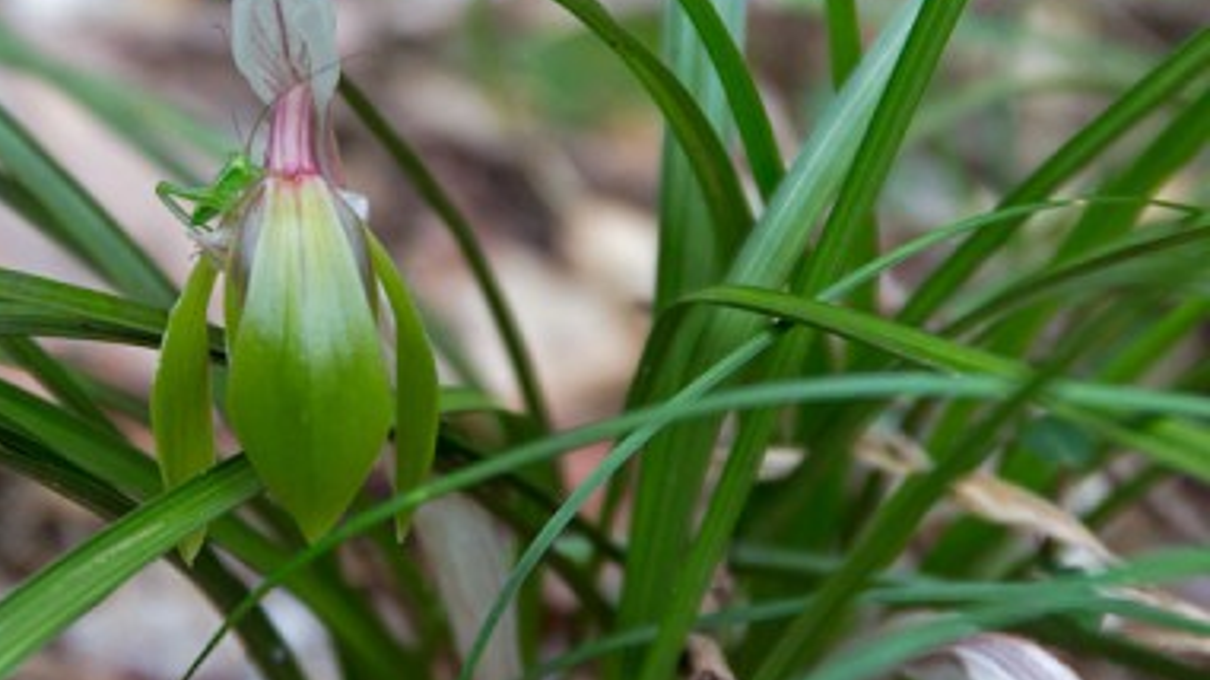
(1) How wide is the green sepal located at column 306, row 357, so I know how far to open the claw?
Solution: 1.4 cm
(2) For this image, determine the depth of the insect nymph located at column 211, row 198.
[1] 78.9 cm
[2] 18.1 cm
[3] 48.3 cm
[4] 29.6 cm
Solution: 4
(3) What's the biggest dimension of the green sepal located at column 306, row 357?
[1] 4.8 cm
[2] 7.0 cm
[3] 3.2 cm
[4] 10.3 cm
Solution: 3
